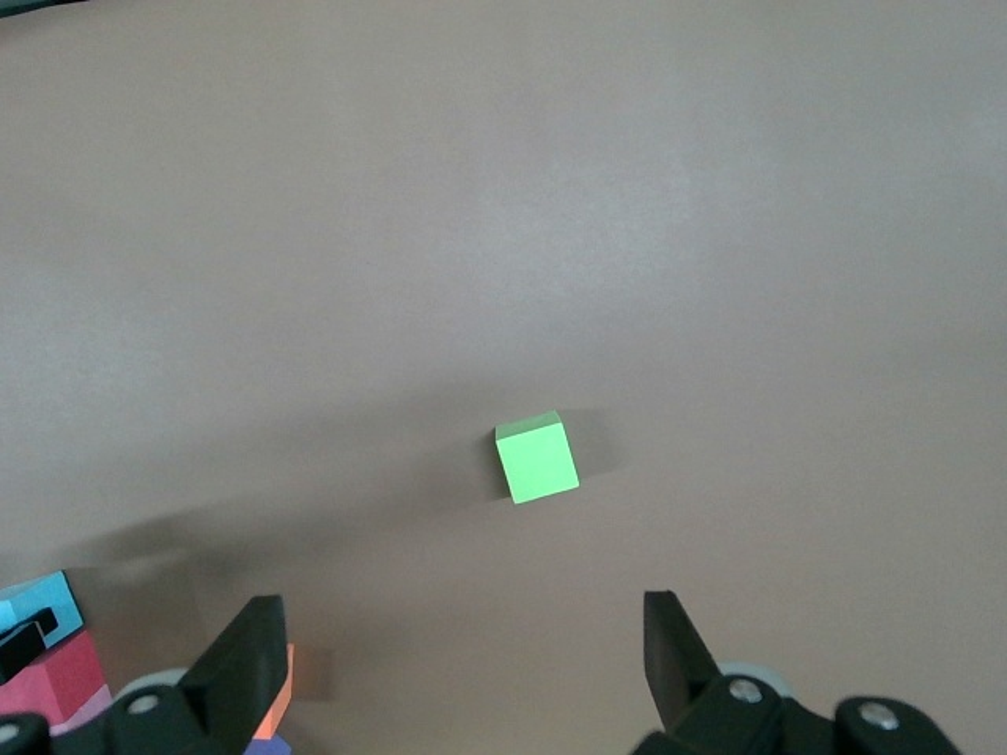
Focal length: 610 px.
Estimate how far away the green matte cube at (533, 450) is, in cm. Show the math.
True size ≈ 6.9 cm
Edge pixels: (525, 420), (546, 494)
Size in the image = √((546 − 525)² + (494 − 420)²) = 77 px
Depth = focal length × true size / size in the image = 610 × 6.9 / 77 = 54.7 cm
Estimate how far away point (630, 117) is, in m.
0.559
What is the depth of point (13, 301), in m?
0.565
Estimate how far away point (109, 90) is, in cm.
54.7
